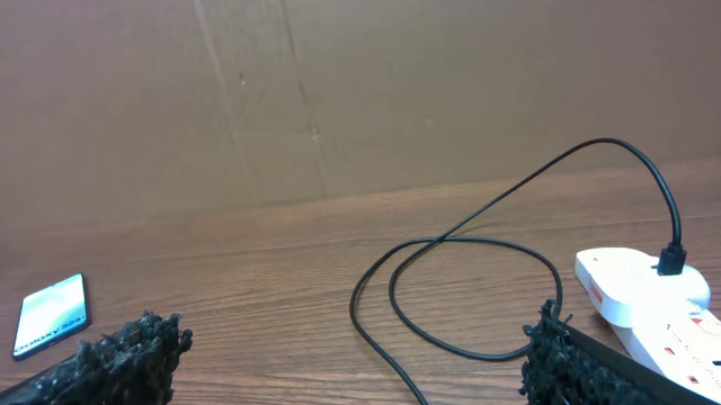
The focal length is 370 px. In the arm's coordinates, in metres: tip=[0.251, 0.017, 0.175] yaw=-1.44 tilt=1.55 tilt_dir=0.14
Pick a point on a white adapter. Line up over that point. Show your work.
White adapter: at (651, 305)
Spot straight below the gripper: below the picture
Gap right in the picture ≈ 0.188 m
Gap up in the picture ≈ 0.134 m
Picture right, in the arm's axes = (cos(yaw), sin(yaw)) = (cos(-1.44), sin(-1.44)) = (0.130, -0.991)
Picture up, in the arm's axes = (-sin(yaw), cos(yaw)) = (0.991, 0.130)
Move = gap right · picture right + gap up · picture up = 0.188 · (0.130, -0.991) + 0.134 · (0.991, 0.130) = (0.157, -0.169) m
Target = tip + move = (0.251, 0.017) + (0.157, -0.169) = (0.408, -0.152) m
Distance to move = √(0.157² + (-0.169)²) = 0.231 m
Lined up before the move (within 0.02 m)? 0.231 ≥ 0.02, so no
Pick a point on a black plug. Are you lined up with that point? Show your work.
Black plug: at (671, 260)
Spot straight below the gripper: below the picture
Gap right in the picture ≈ 0.209 m
Gap up in the picture ≈ 0.150 m
Picture right, in the arm's axes = (cos(yaw), sin(yaw)) = (cos(-1.44), sin(-1.44)) = (0.130, -0.991)
Picture up, in the arm's axes = (-sin(yaw), cos(yaw)) = (0.991, 0.130)
Move = gap right · picture right + gap up · picture up = 0.209 · (0.130, -0.991) + 0.150 · (0.991, 0.130) = (0.176, -0.188) m
Target = tip + move = (0.251, 0.017) + (0.176, -0.188) = (0.427, -0.171) m
Distance to move = √(0.176² + (-0.188)²) = 0.258 m
Lined up (within 0.02 m)? 0.258 ≥ 0.02, so no
